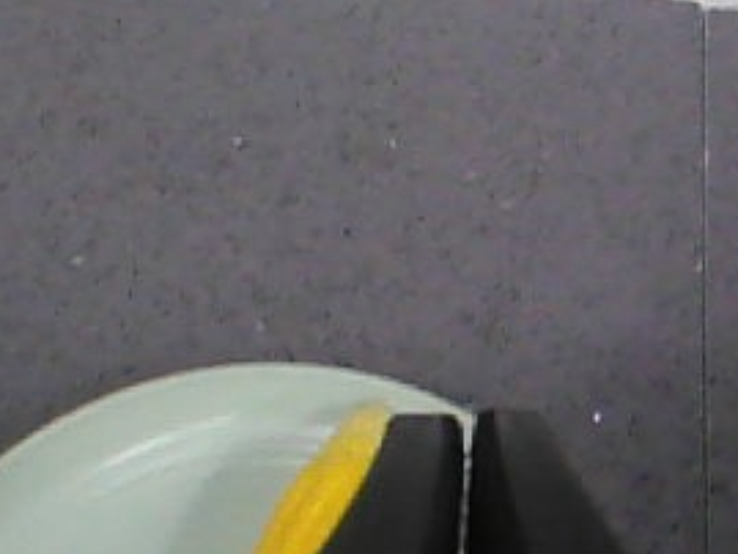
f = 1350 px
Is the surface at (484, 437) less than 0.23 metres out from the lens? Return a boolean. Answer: True
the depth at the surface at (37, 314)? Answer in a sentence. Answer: In camera coordinates, the surface at (37, 314) has a depth of 0.464 metres.
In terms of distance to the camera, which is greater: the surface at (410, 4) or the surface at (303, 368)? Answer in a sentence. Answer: Between the surface at (410, 4) and the surface at (303, 368), the object deeper in the scene is the surface at (410, 4).
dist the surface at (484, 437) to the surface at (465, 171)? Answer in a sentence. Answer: A string stretched from the surface at (484, 437) to the surface at (465, 171) would measure 0.409 metres.
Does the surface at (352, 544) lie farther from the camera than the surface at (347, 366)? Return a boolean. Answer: False
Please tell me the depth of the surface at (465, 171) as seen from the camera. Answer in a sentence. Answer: From where the picture was taken, the surface at (465, 171) is about 0.520 metres away.
